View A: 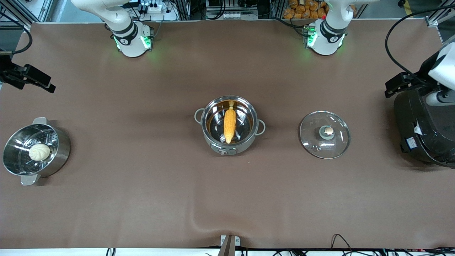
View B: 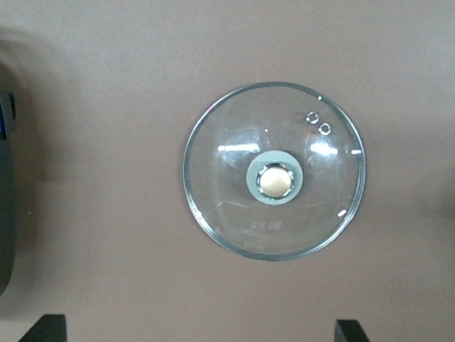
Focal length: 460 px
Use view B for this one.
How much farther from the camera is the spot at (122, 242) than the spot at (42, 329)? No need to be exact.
~0.50 metres
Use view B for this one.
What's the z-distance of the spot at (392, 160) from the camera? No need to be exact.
~0.60 metres
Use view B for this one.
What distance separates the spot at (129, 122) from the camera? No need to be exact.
~0.61 metres
